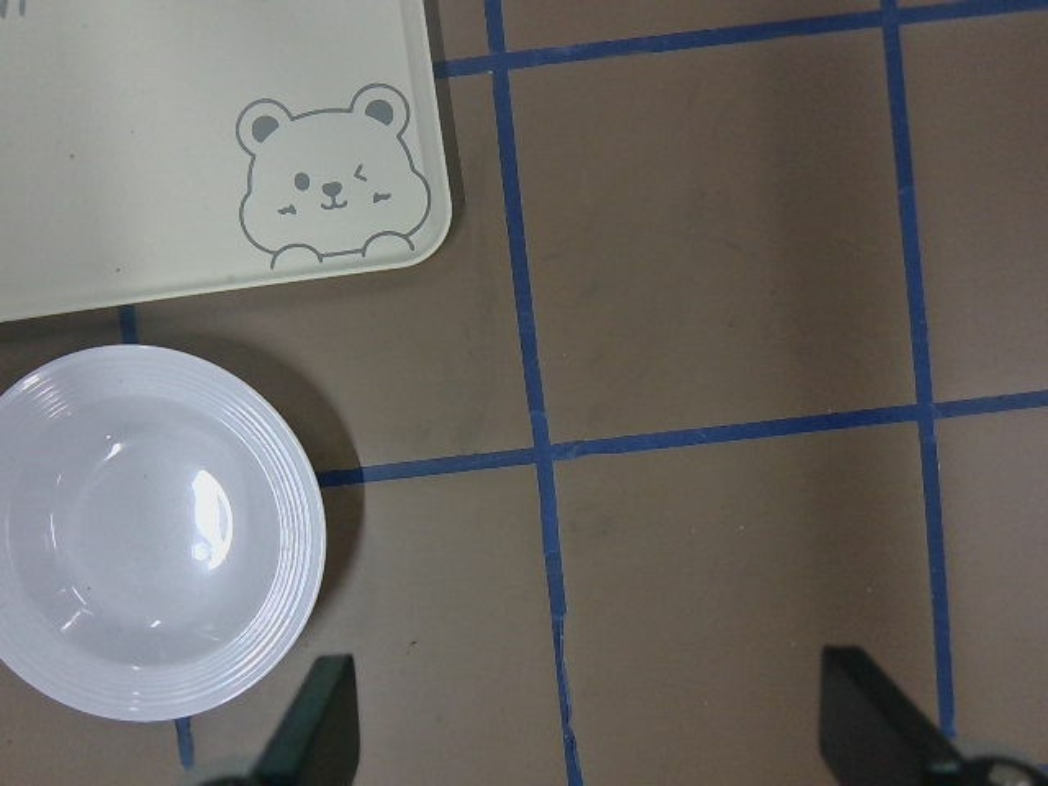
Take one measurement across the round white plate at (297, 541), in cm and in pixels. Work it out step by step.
True span ≈ 22.4 cm
Opposite edges: (162, 349), (162, 719)
Apparent span = 719 − 349 = 370 px
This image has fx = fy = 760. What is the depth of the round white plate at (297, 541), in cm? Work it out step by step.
Distance = focal length × true span / apparent span = 760 × 22.4 / 370 = 46.0 cm
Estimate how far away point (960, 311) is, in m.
0.467
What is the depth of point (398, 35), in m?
0.456
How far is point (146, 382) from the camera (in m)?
0.444
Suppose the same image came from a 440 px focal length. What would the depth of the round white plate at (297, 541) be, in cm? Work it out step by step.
Distance = focal length × true span / apparent span = 440 × 22.4 / 370 = 26.6 cm
